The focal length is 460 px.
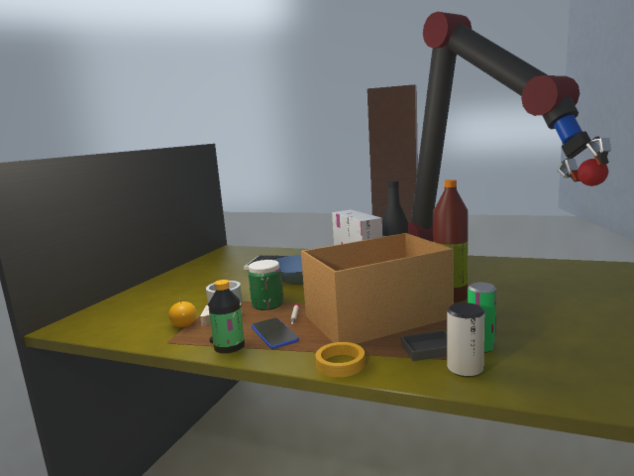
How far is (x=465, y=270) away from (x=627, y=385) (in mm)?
459

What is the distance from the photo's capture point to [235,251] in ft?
6.02

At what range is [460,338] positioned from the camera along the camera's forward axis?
0.80m

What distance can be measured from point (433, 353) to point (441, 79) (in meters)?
0.76

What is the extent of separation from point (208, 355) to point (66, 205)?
0.62 metres

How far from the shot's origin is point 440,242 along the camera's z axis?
1143 mm

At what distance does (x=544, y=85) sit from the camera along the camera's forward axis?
100.2cm

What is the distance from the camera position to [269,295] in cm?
119.2

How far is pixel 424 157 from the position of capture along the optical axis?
1.33 metres

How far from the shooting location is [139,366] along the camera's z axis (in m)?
1.52

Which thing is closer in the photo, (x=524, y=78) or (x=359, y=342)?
(x=359, y=342)

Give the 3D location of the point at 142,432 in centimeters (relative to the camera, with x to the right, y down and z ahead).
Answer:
(-57.5, 64.4, 153.8)

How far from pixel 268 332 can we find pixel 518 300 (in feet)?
2.08

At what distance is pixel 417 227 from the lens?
1.40 meters

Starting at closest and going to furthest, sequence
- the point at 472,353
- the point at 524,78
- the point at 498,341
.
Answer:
the point at 472,353 → the point at 498,341 → the point at 524,78

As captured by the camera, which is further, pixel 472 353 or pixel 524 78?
pixel 524 78

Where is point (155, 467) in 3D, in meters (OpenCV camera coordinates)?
(-0.546, 0.778, 1.574)
